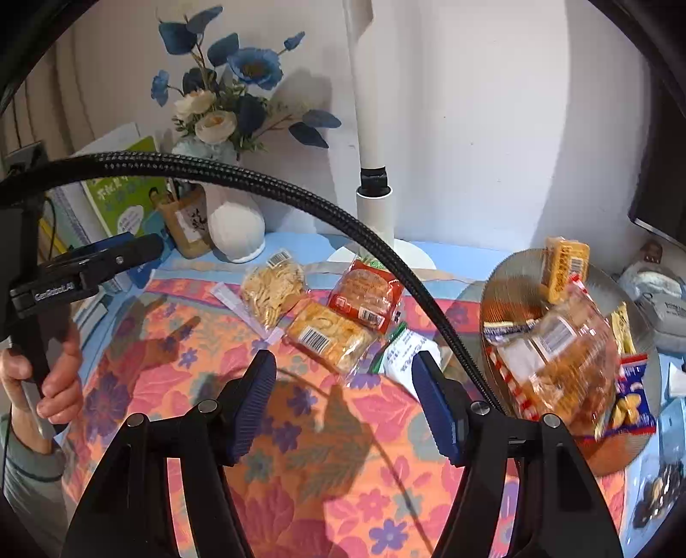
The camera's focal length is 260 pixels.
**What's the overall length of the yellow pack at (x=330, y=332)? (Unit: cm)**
around 8.0 cm

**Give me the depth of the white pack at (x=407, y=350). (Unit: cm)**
around 24.7 cm

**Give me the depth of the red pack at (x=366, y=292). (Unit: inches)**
around 10.9 in

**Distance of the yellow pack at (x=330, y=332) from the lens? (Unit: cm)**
around 25.6 cm

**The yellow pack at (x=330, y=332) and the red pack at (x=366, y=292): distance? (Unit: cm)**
around 5.8 cm

